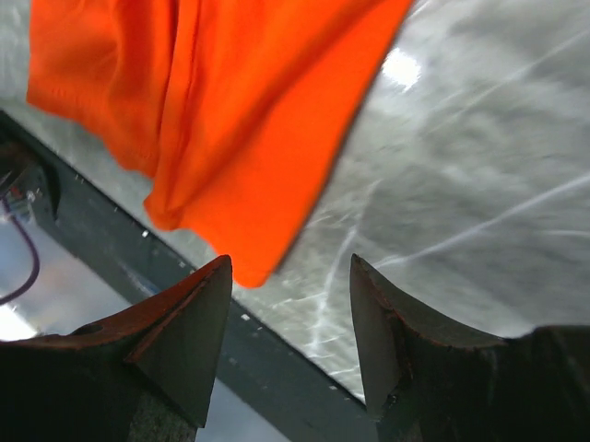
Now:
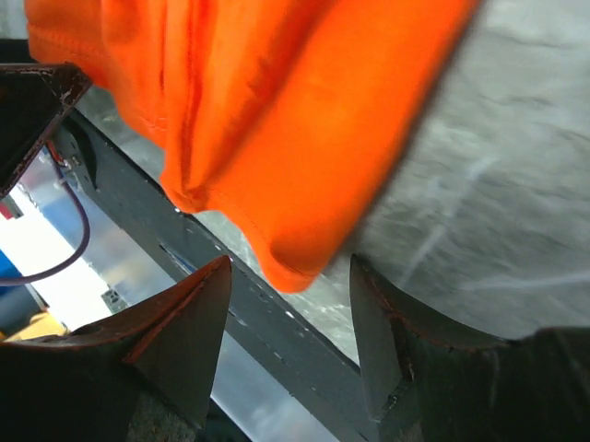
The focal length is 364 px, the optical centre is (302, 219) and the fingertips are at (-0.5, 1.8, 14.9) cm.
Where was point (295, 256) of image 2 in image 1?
[256, 256]
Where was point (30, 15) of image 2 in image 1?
[33, 73]
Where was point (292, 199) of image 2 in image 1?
[254, 213]
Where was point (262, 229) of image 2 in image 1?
[229, 238]
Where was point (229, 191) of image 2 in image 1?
[202, 210]
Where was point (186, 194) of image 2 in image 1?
[166, 214]
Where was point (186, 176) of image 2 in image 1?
[169, 199]
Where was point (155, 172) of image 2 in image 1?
[133, 199]
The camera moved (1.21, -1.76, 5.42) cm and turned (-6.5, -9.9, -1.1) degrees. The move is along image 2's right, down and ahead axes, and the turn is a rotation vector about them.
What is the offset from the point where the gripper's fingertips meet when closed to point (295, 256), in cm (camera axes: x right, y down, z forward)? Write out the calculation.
In image 1: (256, 256)
Lens distortion: small
With the camera's turn undone = (256, 256) rotated by (6.5, 9.9, 1.1) degrees = (319, 214)
Disparity in y = 214 − 256 = -42 px
Pixels from centre = 214 − 219 = -5 px
Depth = (focal length × move down − pixels from centre × move ahead) / disparity = (364 × (-1.76) − (-5) × 5.42) / (-42) = (-640.64 − (-27.1)) / (-42) = -613.54 / (-42) = 14.6 cm
Right of the camera = (x − centre x) × depth / focal length = (295 − 302) × 14.6 / 364 = -0.3 cm
Down from the camera = (y − centre y) × depth / focal length = (256 − 219) × 14.6 / 364 = 1.5 cm
Offset = (right, down, depth) − fingertips = (-0.3, 1.5, 14.6) − (-0.5, 1.8, 14.9) = (0.2, -0.3, -0.3) cm
Is that point where the fingertips would close? yes
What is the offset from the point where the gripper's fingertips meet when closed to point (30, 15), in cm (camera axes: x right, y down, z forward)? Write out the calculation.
In image 1: (33, 73)
Lens distortion: small
With the camera's turn undone = (33, 73) rotated by (6.5, 9.9, 1.1) degrees = (112, 37)
Disparity in x = 112 − 30 = 82 px
Pixels from centre = 112 − 302 = -190 px
Depth = (focal length × move right − pixels from centre × move ahead) / disparity = (364 × 1.21 − (-190) × 5.42) / 82 = (440.44 − (-1029.8)) / 82 = 1470.24 / 82 = 17.9 cm
Right of the camera ≈ -13.5 cm
Down from the camera ≈ -10.2 cm
Offset = (right, down, depth) − fingertips = (-13.5, -10.2, 17.9) − (-0.5, 1.8, 14.9) = (-13.0, -12.0, 3.0) cm
Is that point where the fingertips would close? no
